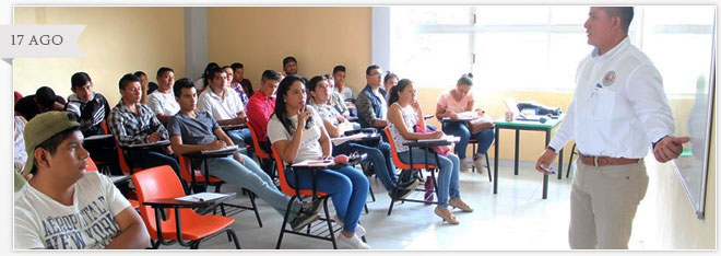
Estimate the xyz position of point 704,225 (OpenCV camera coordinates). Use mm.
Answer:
(1096, 312, 1924)

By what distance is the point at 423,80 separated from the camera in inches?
296

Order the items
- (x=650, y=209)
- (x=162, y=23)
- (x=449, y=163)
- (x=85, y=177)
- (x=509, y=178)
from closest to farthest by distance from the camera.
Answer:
(x=85, y=177), (x=650, y=209), (x=449, y=163), (x=509, y=178), (x=162, y=23)

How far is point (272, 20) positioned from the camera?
816cm

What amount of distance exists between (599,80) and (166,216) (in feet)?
7.28

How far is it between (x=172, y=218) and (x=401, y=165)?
2069mm

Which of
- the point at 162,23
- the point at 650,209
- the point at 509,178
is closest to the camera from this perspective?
the point at 650,209

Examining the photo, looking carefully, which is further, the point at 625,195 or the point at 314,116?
the point at 314,116

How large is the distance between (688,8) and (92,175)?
2279 mm

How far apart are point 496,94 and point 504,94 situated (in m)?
0.09

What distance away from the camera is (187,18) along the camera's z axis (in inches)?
324

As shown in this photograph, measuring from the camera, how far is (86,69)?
675 centimetres

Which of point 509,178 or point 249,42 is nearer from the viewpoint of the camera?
point 509,178

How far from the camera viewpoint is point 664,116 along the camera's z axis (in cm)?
201

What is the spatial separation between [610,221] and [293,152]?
2017mm

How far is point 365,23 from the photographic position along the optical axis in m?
7.55

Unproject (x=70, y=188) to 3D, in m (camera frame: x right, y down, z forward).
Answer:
(-0.98, 0.21, 2.04)

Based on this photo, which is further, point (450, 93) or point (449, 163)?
point (450, 93)

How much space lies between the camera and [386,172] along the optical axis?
16.1 feet

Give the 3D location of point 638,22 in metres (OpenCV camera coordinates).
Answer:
(2.46, -0.93, 5.33)

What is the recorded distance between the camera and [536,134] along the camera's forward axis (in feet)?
22.4

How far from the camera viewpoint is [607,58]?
2.25 meters

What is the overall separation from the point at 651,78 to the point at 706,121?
0.27m
